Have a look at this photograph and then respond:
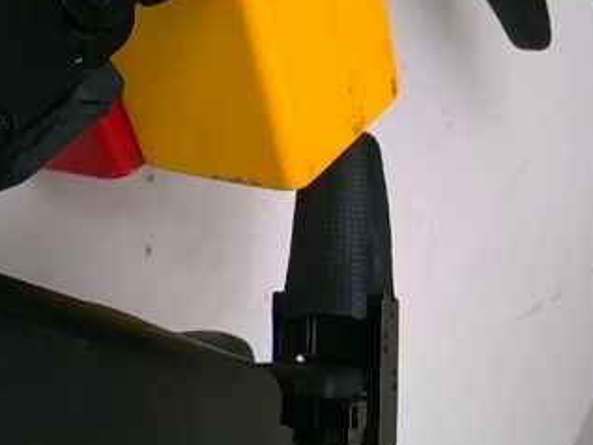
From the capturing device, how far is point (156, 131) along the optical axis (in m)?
0.16

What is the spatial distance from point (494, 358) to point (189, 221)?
33.3 cm

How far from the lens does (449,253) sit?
449 mm

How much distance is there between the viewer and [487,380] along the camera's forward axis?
53.2 cm

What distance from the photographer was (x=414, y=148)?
1.281 feet

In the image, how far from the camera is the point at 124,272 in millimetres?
247

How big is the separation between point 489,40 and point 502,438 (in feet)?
1.00

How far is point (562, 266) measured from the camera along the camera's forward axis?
2.022 ft

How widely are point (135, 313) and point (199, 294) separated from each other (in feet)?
0.10

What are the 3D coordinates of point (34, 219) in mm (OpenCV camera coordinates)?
(-79, -1, 215)

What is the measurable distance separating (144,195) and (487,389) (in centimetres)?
36.2

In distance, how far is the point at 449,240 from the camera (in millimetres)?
446

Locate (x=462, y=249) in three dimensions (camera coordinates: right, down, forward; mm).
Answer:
(100, 16, 463)

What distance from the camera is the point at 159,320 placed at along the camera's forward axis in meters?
0.27

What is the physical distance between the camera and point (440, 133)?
411mm

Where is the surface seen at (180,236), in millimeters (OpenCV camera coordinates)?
(-43, 5, 266)

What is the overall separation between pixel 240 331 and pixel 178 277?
0.05m
